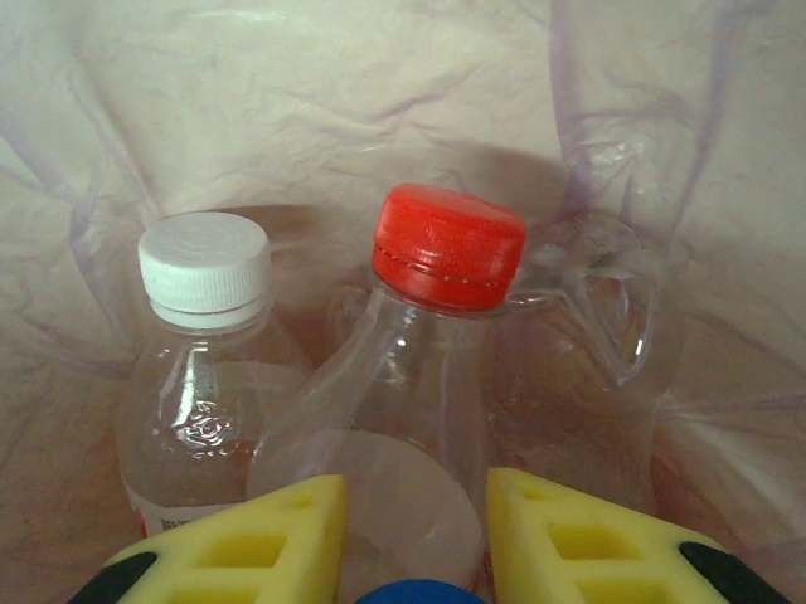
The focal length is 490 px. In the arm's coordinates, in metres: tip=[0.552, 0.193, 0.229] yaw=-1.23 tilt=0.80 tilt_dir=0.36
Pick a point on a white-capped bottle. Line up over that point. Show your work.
White-capped bottle: at (219, 368)
Where the gripper would land: (417, 494)
Error right in the image ≈ -0.055 m
Error up in the image ≈ 0.034 m
Image right, in the arm's axes = (cos(yaw), sin(yaw)) = (cos(-1.23), sin(-1.23)) = (0.334, -0.942)
Image up, in the arm's axes = (-sin(yaw), cos(yaw)) = (0.942, 0.334)
Move = error right · image right + error up · image up = -0.055 · (0.334, -0.942) + 0.034 · (0.942, 0.334) = (0.014, 0.063) m
Goal = tip + move = (0.552, 0.193) + (0.014, 0.063) = (0.566, 0.256) m
Length of the move = √(0.014² + 0.063²) = 0.065 m
Lined up already (within 0.02 m)? 0.065 ≥ 0.02, so no
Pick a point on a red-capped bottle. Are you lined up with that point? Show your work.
Red-capped bottle: at (391, 415)
Where the gripper would land: (417, 494)
Error right in the image ≈ -0.005 m
Error up in the image ≈ 0.018 m
Image right, in the arm's axes = (cos(yaw), sin(yaw)) = (cos(-1.23), sin(-1.23)) = (0.334, -0.942)
Image up, in the arm's axes = (-sin(yaw), cos(yaw)) = (0.942, 0.334)
Move = error right · image right + error up · image up = -0.005 · (0.334, -0.942) + 0.018 · (0.942, 0.334) = (0.015, 0.011) m
Goal = tip + move = (0.552, 0.193) + (0.015, 0.011) = (0.567, 0.204) m
Length of the move = √(0.015² + 0.011²) = 0.019 m
Lined up (within 0.02 m)? 0.019 < 0.02, so yes
